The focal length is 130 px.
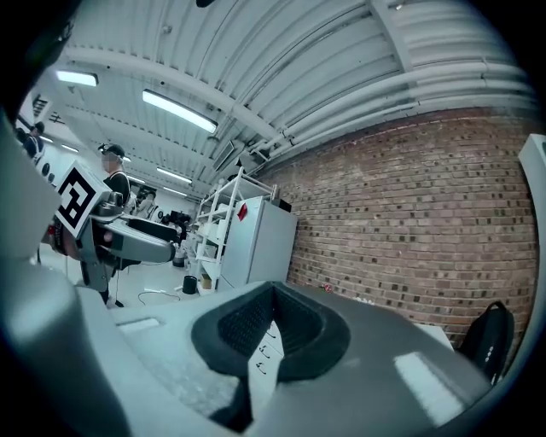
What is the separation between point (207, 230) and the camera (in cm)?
196.9

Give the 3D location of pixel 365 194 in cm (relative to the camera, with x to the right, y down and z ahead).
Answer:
(81.1, -22.6, 100.2)

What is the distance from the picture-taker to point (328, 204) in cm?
126.6

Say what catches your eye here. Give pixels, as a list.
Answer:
- drawer fronts (265, 348)

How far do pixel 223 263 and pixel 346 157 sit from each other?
177.5 centimetres

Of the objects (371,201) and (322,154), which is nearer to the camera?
(371,201)

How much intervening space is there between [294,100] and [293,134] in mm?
468

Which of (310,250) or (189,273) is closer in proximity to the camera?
(310,250)

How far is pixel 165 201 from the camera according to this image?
4196 mm

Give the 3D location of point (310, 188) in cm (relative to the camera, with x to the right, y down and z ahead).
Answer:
(43.1, -37.9, 150.6)

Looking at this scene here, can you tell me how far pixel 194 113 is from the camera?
50.52 inches

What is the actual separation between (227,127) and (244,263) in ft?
7.481

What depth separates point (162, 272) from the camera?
2.180 metres

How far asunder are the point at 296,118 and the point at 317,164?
820mm

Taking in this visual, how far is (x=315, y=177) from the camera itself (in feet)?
4.877

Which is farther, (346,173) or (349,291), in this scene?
(346,173)

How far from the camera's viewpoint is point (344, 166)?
1226 mm

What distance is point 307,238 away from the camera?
133.3 cm
